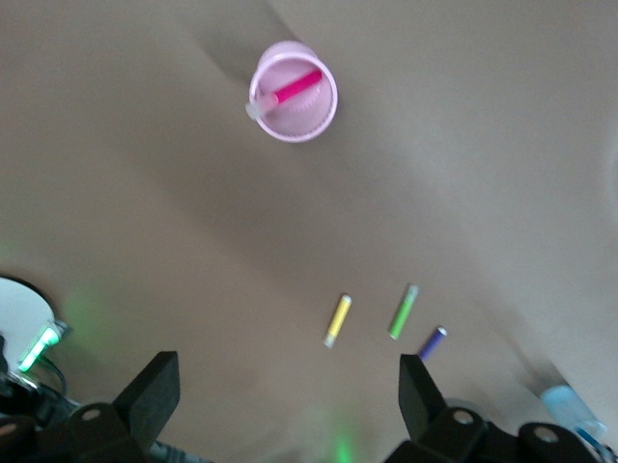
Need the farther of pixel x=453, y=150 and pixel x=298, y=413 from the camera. pixel x=298, y=413
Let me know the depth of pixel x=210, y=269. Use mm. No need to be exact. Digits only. 622
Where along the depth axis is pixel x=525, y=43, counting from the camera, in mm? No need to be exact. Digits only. 463
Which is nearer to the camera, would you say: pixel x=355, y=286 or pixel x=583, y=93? pixel x=583, y=93
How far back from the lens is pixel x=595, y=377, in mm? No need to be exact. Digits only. 912
